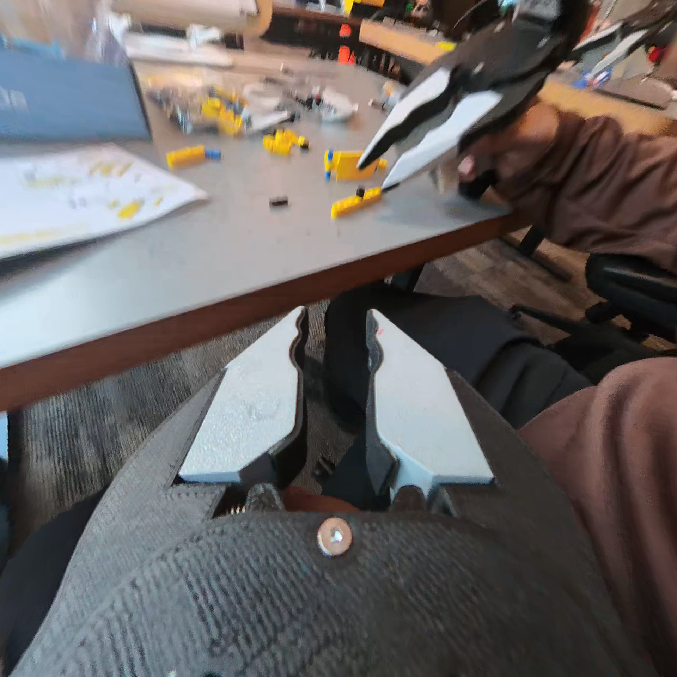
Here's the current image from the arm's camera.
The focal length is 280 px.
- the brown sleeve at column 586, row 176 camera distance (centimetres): 27
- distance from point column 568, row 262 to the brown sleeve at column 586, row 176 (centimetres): 181
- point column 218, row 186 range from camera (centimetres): 25
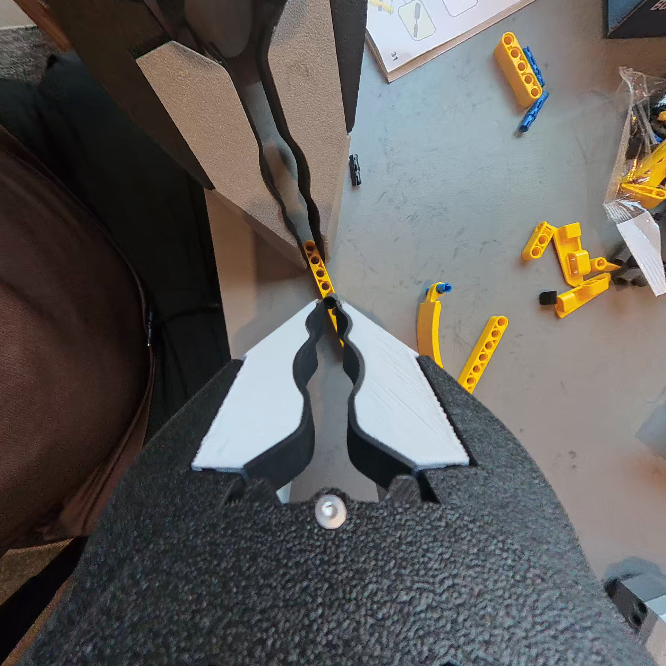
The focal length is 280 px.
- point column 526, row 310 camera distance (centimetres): 18
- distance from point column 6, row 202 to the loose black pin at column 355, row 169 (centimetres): 22
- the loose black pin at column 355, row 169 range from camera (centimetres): 16
